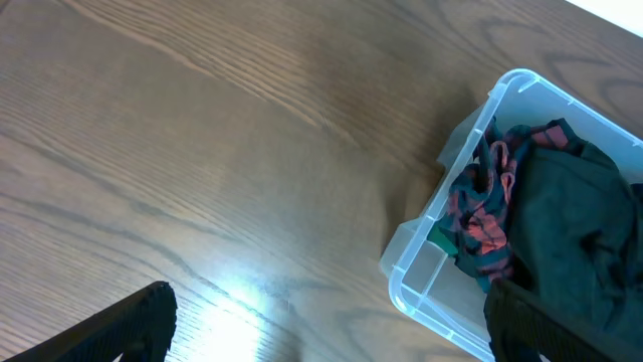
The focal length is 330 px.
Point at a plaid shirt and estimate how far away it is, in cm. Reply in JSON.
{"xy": [472, 224], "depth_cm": 32.8}
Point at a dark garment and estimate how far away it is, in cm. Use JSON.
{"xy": [575, 232], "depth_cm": 30.3}
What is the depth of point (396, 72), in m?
0.470
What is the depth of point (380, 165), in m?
0.454
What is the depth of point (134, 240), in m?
0.418
